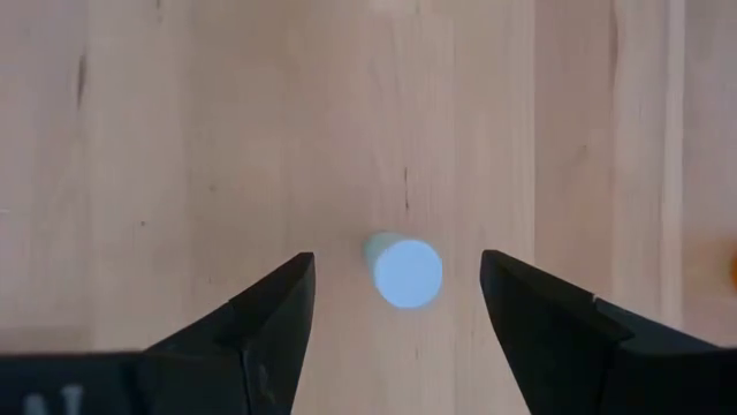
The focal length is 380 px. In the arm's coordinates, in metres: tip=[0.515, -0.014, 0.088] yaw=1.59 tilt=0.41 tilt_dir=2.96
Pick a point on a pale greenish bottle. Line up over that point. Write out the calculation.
Pale greenish bottle: at (402, 269)
Going straight down, the gripper lands at: (389, 259)
Error right in the picture ≈ 0.005 m
Error up in the picture ≈ -0.004 m
Picture right, in the arm's axes = (cos(yaw), sin(yaw)) = (cos(1.59), sin(1.59)) = (-0.019, 1.000)
Picture up, in the arm's axes = (-sin(yaw), cos(yaw)) = (-1.000, -0.019)
Move = error right × picture right + error up × picture up = 0.005 × (-0.019, 1.000) + (-0.004) × (-1.000, -0.019) = (0.004, 0.005) m
Goal = tip + move = (0.515, -0.014) + (0.004, 0.005) = (0.519, -0.009) m
Length of the move = √(0.004² + 0.005²) = 0.006 m
Lined up already (within 0.02 m)? 0.006 < 0.02, so yes
